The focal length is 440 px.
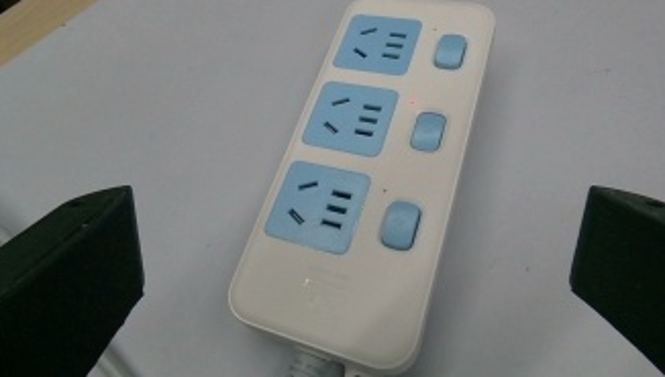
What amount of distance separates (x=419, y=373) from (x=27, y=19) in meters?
0.38

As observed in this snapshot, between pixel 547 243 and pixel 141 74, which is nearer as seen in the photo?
pixel 547 243

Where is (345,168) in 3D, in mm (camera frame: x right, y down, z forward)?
(5, -8, 178)

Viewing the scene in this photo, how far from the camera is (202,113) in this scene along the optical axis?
24.2cm

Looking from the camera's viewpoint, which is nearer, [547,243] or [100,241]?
[100,241]

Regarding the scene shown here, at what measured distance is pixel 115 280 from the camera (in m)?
0.08

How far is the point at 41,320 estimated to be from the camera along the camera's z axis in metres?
0.06

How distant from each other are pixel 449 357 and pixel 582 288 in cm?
8.7

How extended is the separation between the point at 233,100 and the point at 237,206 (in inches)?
2.57

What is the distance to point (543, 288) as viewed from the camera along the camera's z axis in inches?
6.83

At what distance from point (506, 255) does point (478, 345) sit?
0.126ft

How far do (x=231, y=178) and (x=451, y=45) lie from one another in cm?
12.0

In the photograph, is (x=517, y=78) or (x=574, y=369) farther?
(x=517, y=78)

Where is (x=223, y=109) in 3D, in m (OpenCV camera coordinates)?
(-0.060, -0.043, 0.241)

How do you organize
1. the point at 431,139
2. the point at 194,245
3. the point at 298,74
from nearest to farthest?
the point at 431,139
the point at 194,245
the point at 298,74

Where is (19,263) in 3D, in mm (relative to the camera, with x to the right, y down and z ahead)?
(-45, 11, 62)

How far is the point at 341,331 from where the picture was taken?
0.491 ft

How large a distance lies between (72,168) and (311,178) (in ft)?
0.48

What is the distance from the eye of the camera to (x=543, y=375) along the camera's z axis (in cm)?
16.0

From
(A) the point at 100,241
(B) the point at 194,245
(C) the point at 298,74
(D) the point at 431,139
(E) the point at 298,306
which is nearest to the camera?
(A) the point at 100,241

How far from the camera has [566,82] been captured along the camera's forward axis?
0.21 m

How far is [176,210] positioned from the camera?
0.22 meters

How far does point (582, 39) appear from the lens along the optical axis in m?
0.23
